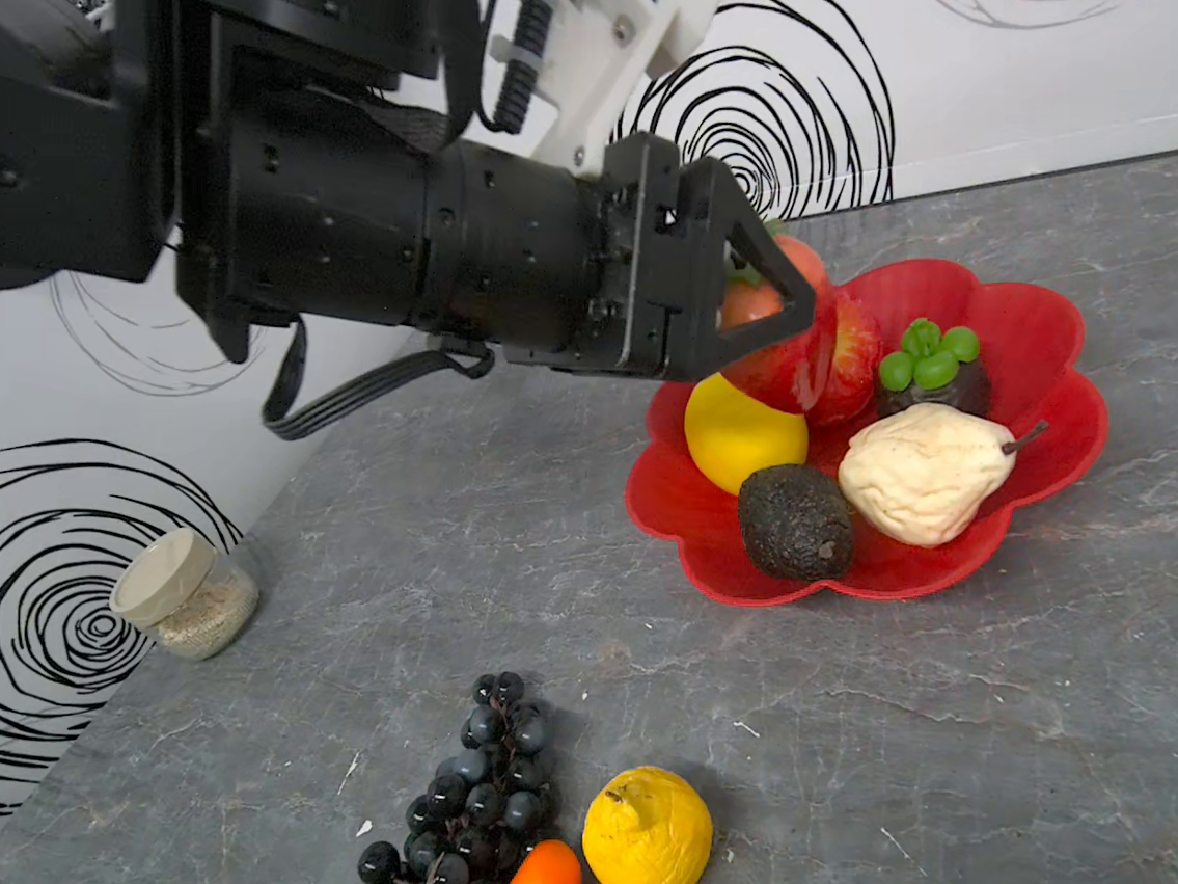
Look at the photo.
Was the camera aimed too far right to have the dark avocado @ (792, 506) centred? No.
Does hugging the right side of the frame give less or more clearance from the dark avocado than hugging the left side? Less.
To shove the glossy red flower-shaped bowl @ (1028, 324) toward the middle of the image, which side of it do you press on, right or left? Right.
